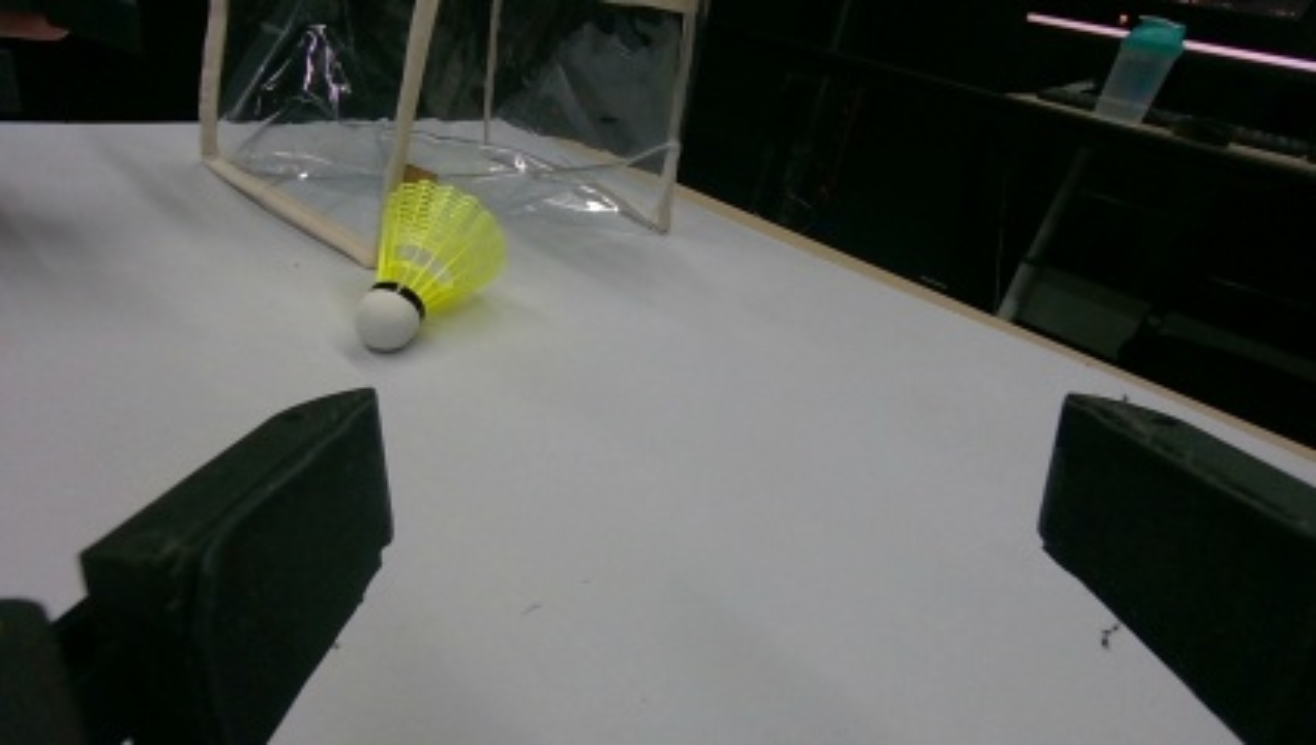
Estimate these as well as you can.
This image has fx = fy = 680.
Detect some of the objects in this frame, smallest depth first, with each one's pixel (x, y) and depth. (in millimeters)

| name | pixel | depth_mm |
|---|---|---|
| yellow shuttlecock | [439, 243] | 312 |
| teal shaker bottle | [1153, 48] | 1005 |

